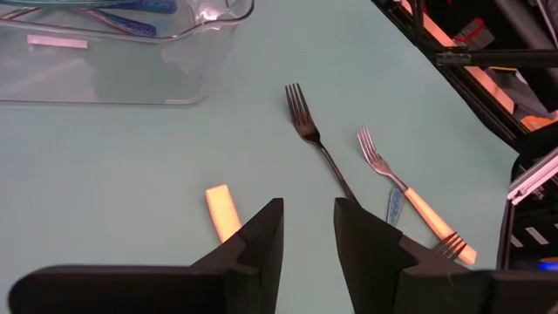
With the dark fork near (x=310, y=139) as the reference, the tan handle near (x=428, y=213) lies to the right in the picture.
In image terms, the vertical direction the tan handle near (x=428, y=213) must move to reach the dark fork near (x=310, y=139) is up.
